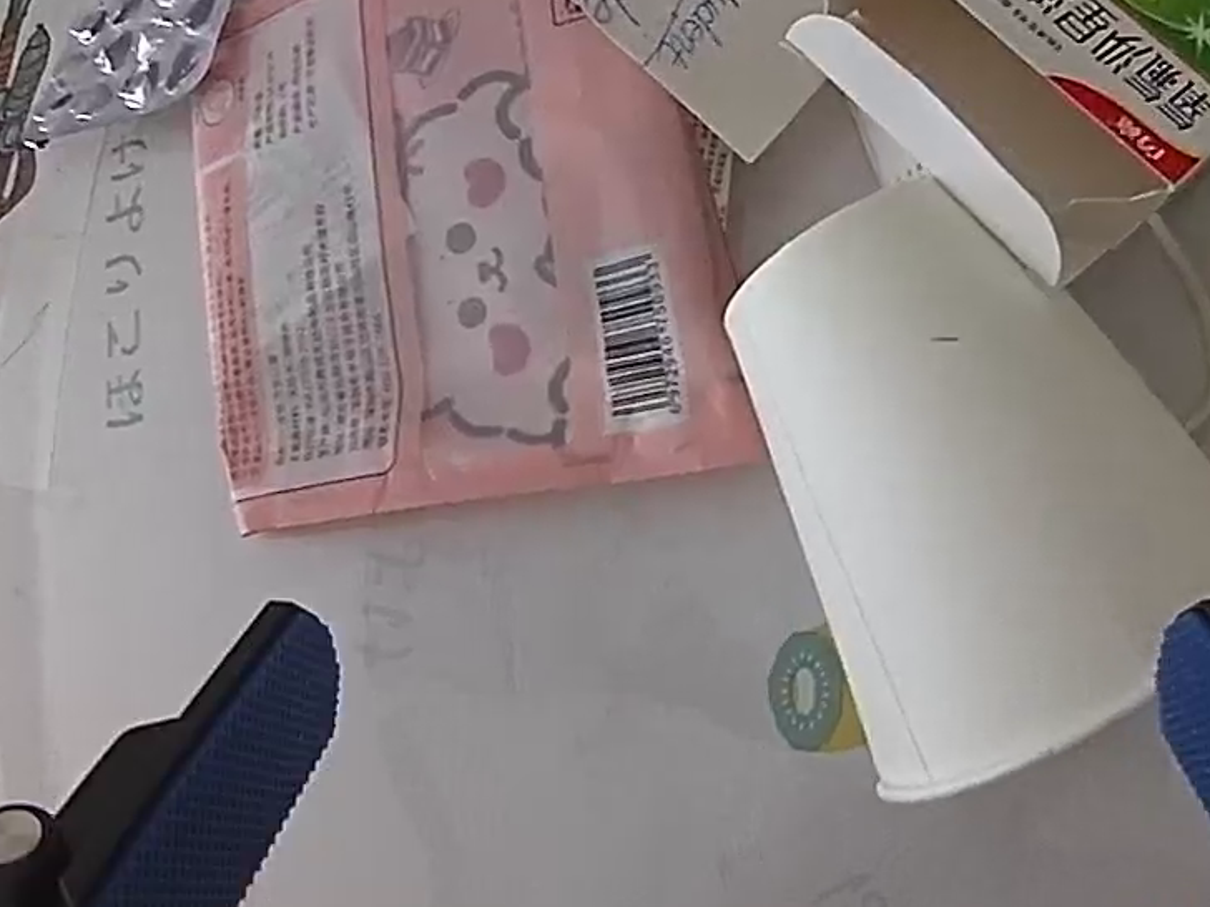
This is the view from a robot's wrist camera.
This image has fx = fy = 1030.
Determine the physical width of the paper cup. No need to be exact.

5 centimeters.

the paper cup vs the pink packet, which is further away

The pink packet.

